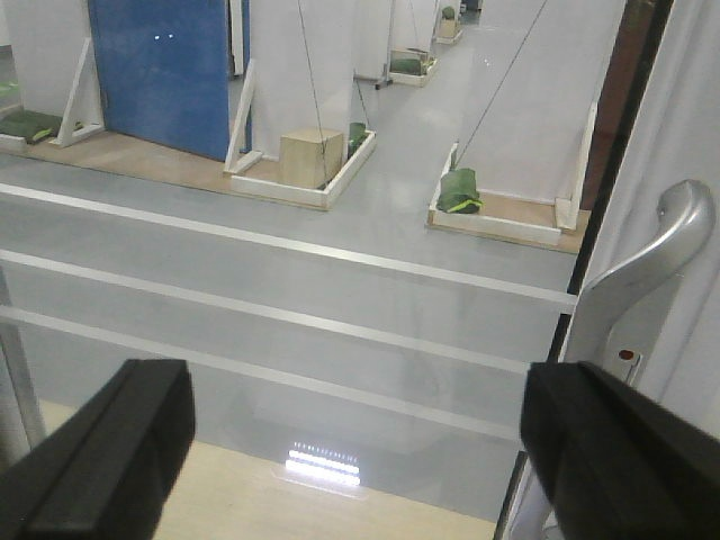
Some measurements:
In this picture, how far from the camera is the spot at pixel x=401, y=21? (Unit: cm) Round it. It's about 36 centimetres away.
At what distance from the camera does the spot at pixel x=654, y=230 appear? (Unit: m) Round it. Depth: 0.35 metres.
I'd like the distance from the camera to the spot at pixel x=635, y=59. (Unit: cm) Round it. Close to 33 centimetres.
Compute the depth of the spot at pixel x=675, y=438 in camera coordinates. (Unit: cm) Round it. 9 centimetres, roughly.
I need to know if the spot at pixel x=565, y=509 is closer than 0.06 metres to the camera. No.
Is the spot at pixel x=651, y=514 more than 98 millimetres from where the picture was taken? No.
